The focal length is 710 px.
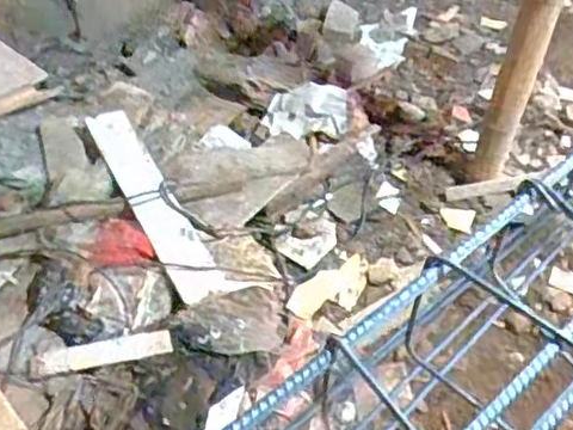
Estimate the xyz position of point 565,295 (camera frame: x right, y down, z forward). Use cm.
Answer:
(59.8, 17.3, 154.1)

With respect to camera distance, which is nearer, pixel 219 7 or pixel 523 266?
pixel 523 266

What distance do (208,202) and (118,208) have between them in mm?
211

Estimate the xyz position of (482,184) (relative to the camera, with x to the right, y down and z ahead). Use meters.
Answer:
(0.482, -0.075, 1.759)

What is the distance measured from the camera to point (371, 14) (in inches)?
87.52

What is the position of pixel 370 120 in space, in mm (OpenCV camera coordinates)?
(224, -252, 1901)

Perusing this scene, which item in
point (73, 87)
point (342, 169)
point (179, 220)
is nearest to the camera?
point (179, 220)

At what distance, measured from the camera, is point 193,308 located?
145.9 cm

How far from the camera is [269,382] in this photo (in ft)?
4.538

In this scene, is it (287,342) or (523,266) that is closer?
(287,342)

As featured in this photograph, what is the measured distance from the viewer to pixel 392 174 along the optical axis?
181.6 cm

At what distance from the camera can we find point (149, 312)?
144.0 cm

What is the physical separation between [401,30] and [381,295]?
97.1 cm

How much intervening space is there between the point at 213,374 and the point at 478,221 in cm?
72.5

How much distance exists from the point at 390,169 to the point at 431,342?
0.491 m

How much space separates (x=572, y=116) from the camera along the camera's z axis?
73.88 inches

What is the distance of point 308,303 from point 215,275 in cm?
21.8

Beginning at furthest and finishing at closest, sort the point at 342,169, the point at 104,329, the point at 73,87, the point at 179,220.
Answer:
the point at 73,87 > the point at 342,169 > the point at 179,220 > the point at 104,329

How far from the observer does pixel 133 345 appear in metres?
1.387

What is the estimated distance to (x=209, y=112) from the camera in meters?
1.888

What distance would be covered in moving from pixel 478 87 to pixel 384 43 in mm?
331

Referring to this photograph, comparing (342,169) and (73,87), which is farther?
(73,87)

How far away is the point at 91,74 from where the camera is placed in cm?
202.8
